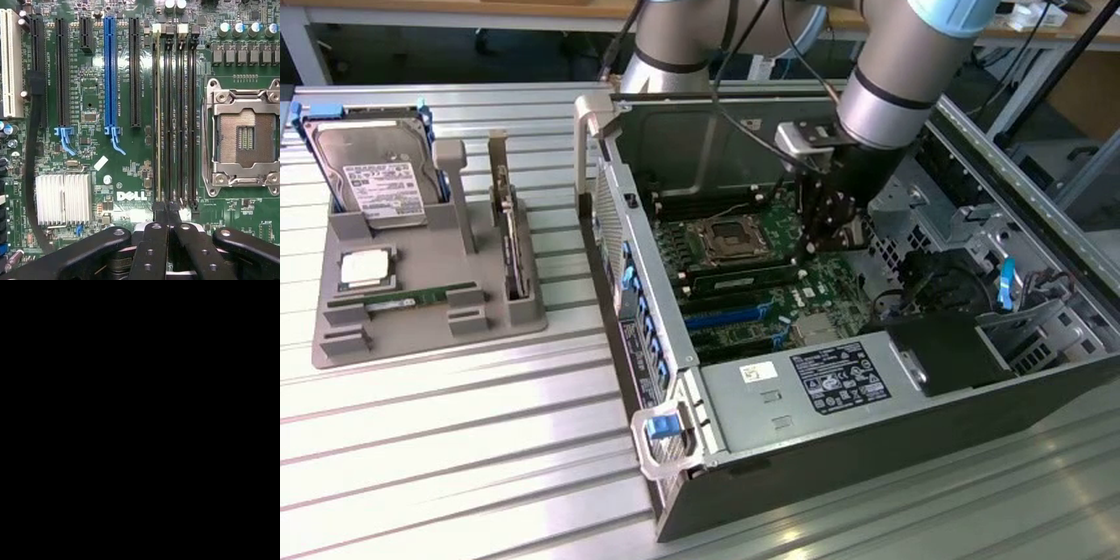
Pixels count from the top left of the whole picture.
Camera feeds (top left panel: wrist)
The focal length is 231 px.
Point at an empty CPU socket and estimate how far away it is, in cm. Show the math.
Position in the image: (247, 137)
Opposite edges: (245, 89), (245, 186)
Size in the image = 186 - 89 = 97 px
Physical size ≈ 8.3 cm
Distance = focal length × physical size / size in the image = 231 × 8.3 / 97 = 19.8 cm
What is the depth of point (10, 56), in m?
0.182
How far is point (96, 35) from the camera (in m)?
0.196
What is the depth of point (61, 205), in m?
0.194
